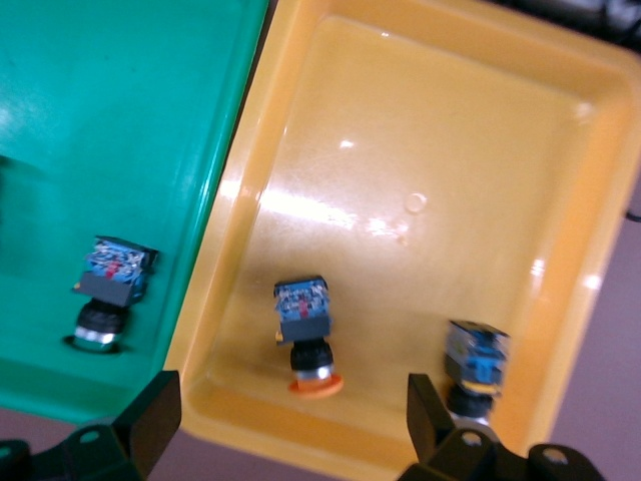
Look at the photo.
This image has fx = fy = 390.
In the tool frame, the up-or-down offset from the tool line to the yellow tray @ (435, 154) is 11 cm up.
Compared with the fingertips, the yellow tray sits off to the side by 9 cm to the right.
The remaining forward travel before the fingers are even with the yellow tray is 13 cm.
